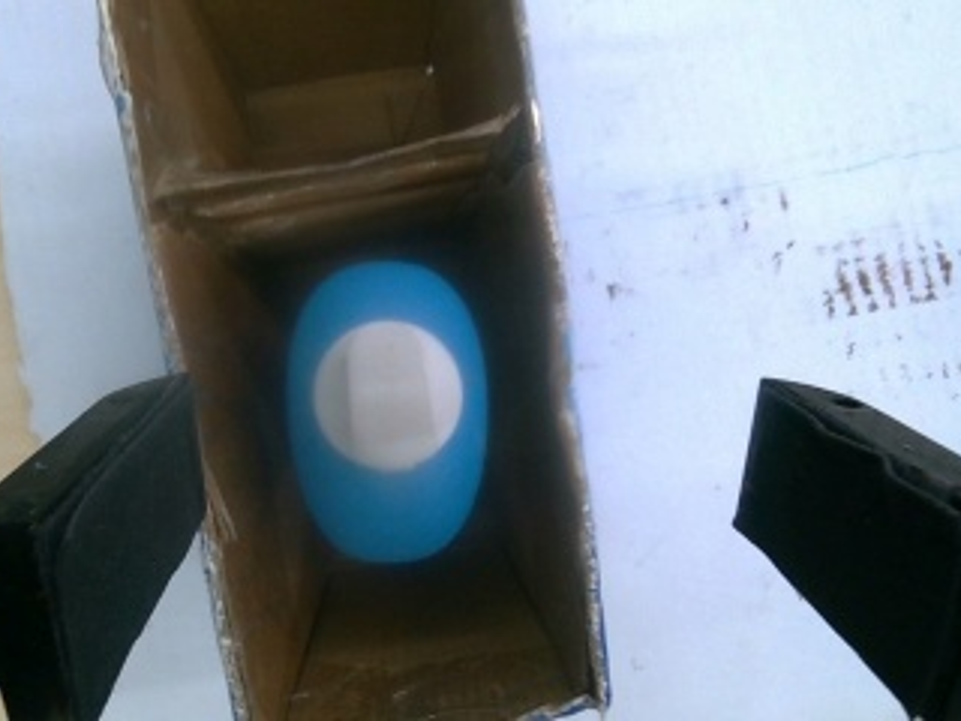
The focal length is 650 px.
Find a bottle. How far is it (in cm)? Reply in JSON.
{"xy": [388, 410], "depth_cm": 15.1}
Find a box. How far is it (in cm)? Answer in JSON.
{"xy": [551, 301], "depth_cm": 16.9}
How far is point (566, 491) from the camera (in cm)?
17.5
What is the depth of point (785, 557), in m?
0.087
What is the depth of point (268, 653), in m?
0.195
